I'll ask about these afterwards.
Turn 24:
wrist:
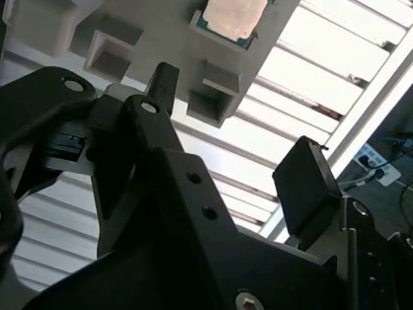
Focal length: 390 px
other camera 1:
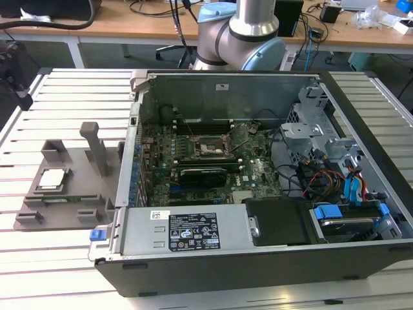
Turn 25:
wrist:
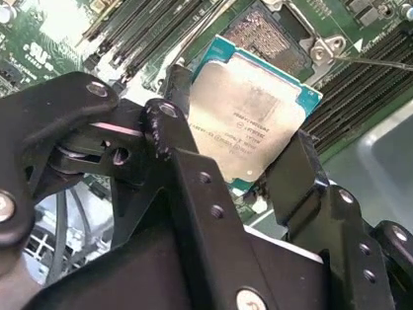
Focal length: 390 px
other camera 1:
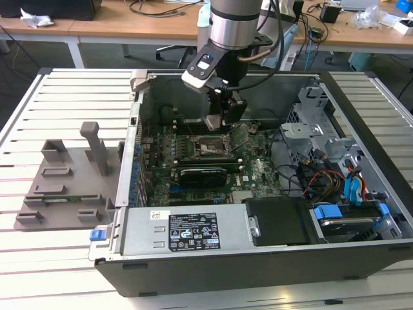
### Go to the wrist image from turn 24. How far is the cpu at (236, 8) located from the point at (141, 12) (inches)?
3 inches.

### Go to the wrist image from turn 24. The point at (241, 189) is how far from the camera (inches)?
17 inches.

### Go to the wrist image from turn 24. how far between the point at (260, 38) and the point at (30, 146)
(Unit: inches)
11 inches.

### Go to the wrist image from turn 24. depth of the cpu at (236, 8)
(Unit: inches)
12 inches.

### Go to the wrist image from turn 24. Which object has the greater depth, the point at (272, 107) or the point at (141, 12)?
The point at (272, 107).

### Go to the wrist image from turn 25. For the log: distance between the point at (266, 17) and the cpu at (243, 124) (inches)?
4 inches.

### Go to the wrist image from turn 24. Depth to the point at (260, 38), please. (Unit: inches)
13 inches.

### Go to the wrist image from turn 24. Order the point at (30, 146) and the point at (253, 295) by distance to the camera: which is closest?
The point at (253, 295).

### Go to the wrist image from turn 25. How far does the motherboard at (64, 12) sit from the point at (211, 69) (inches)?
5 inches.

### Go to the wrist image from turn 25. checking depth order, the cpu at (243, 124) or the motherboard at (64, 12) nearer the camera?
The cpu.

